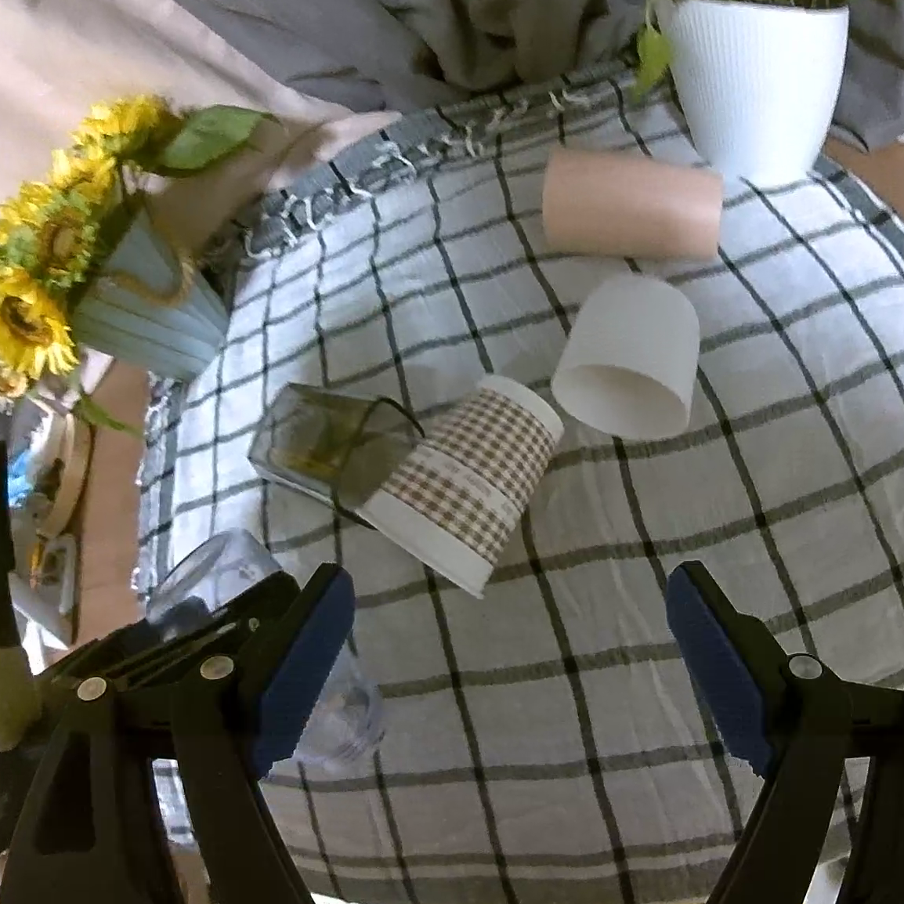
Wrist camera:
Input: If someone at the camera is told to take the rightmost of the two, which do they pick, the white planter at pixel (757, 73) or the tan paper cup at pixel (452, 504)?
Output: The white planter.
Input: Suppose a detector swapped the horizontal pixel positions of the white planter and the tan paper cup, with x growing rightward. Would the x-value it gives the white planter be too small or too large?
Output: Too small.
Input: Cutting away the image from the top down, is the tan paper cup gone before the white planter?
Output: No.
Input: Scanning upward from the bottom edge of the image, which of the white planter or the tan paper cup do you hit first?
Output: The tan paper cup.
